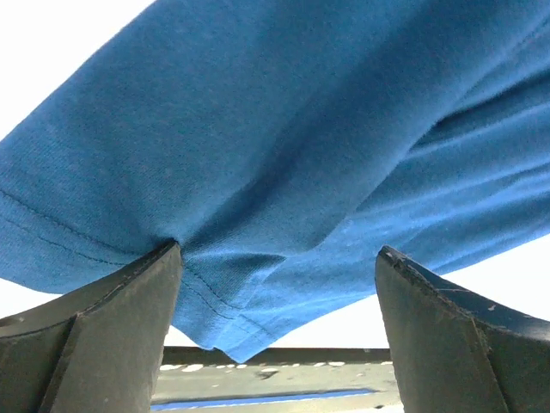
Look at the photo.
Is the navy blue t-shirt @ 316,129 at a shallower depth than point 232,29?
no
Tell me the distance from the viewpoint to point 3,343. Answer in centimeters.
5.5 centimeters
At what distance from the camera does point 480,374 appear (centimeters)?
7.1 centimeters
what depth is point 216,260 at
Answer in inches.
6.0 inches
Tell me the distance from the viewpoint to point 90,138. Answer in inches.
4.2 inches
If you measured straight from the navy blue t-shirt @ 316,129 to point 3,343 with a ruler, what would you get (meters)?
0.099 meters
